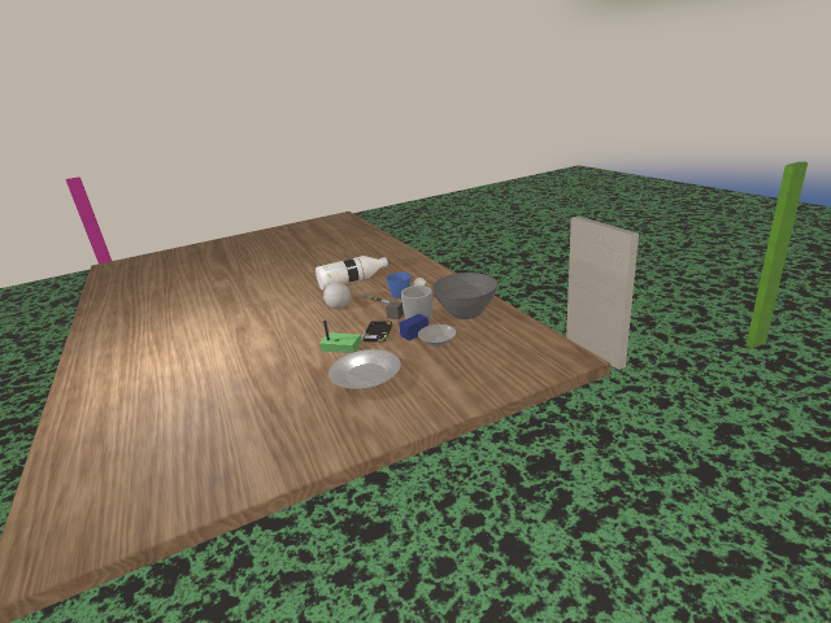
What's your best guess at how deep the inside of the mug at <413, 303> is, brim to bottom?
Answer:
Approx. 70 millimetres
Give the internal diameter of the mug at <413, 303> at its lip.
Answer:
Approx. 65 millimetres
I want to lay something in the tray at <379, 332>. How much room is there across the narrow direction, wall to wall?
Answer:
Approx. 51 millimetres
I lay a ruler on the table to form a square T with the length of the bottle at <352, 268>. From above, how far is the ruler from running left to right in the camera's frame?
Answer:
Approx. 68 degrees
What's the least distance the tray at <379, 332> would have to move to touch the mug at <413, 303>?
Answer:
Approx. 35 millimetres
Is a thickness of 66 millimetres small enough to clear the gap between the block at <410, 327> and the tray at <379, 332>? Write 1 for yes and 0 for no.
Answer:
0
